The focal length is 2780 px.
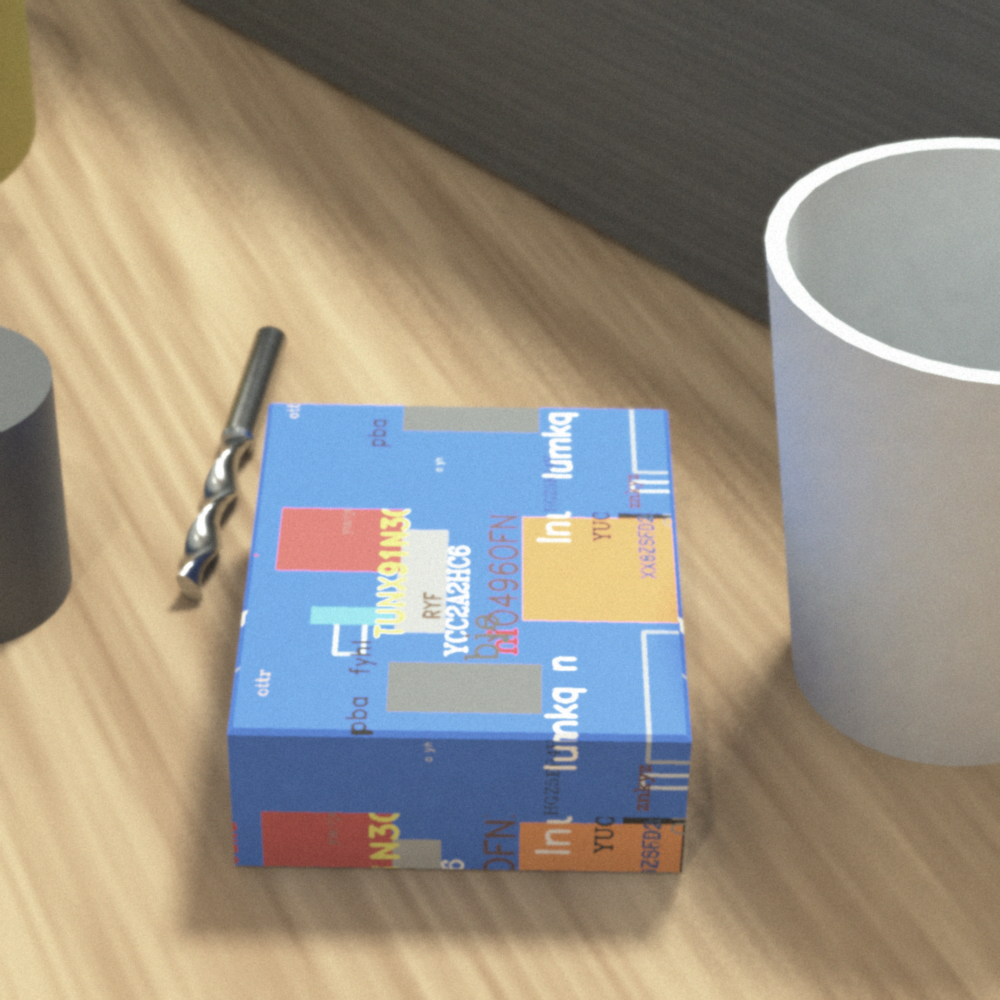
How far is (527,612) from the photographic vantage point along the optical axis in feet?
1.435

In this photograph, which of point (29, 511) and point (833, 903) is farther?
point (29, 511)

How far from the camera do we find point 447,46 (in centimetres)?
59.2

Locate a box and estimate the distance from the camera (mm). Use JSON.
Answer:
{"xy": [462, 643], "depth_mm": 431}

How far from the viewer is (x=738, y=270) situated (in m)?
0.552

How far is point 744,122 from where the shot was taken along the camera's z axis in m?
0.533

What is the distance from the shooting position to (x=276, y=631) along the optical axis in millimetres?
433

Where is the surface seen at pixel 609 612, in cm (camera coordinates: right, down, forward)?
(1.7, 1.8, 43.8)

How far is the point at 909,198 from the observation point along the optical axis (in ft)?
1.481

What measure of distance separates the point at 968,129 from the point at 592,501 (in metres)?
0.099

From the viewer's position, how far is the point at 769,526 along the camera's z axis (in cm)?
50.3

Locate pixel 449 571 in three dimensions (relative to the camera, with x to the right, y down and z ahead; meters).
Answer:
(-0.008, 0.011, 0.445)

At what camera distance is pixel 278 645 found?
1.411 ft

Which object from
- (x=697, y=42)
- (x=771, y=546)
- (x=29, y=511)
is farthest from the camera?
(x=697, y=42)

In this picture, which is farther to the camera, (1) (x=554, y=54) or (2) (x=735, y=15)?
(1) (x=554, y=54)

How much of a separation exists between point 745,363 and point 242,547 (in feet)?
0.367

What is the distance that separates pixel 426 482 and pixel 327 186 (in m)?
0.149

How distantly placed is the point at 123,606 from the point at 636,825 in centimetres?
10.8
